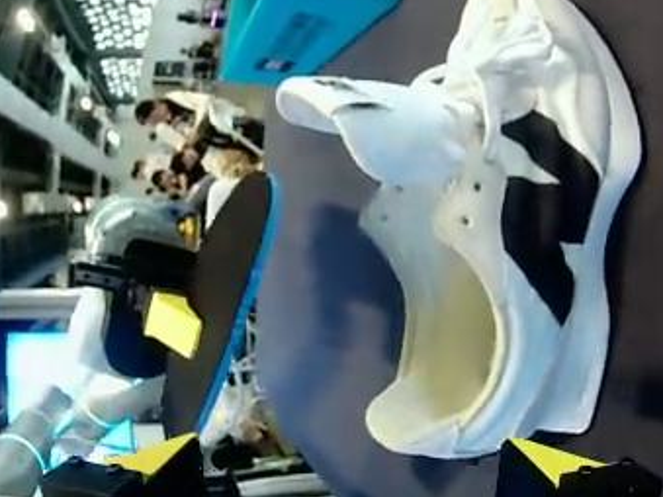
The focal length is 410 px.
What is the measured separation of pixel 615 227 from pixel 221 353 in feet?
0.700

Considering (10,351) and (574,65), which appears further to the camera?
(10,351)

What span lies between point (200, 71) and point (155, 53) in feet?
3.056

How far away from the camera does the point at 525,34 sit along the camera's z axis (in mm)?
163

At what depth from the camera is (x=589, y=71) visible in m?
0.165

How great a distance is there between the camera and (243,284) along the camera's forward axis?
17.1cm

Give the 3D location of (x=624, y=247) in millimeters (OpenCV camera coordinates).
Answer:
(158, -5, 182)

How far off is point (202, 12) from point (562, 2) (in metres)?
7.440

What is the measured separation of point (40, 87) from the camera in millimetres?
5818

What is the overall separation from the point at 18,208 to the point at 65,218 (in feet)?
3.164

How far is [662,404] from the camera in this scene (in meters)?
0.149

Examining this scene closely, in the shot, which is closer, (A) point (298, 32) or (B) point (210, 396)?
(B) point (210, 396)

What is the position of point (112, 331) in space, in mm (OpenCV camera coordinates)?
(-171, 60, 282)

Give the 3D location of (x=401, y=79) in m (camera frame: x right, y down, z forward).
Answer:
(0.070, -0.177, 0.398)

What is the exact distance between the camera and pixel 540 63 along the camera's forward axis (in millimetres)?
167

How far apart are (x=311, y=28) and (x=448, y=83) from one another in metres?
0.367

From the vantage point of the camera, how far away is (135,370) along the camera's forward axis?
0.967 ft

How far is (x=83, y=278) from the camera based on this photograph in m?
0.243

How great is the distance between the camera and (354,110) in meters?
0.141

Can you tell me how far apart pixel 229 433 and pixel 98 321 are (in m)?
4.050

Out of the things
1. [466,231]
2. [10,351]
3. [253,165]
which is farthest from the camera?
[253,165]

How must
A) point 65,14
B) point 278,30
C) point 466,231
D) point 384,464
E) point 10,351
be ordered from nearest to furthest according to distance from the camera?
point 466,231, point 384,464, point 278,30, point 10,351, point 65,14

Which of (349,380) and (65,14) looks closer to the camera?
(349,380)
